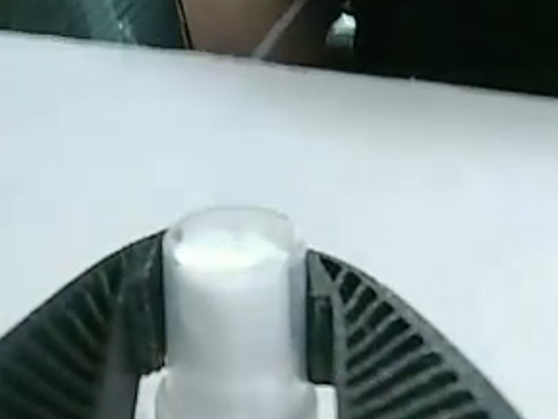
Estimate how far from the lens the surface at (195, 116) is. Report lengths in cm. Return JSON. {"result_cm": 57}
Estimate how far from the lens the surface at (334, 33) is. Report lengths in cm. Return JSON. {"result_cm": 83}
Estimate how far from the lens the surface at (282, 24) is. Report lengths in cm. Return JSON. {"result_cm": 150}
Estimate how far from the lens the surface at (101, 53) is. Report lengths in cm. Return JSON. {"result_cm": 65}
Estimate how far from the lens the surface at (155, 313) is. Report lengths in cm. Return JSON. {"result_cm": 13}
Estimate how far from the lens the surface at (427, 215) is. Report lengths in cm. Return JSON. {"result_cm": 47}
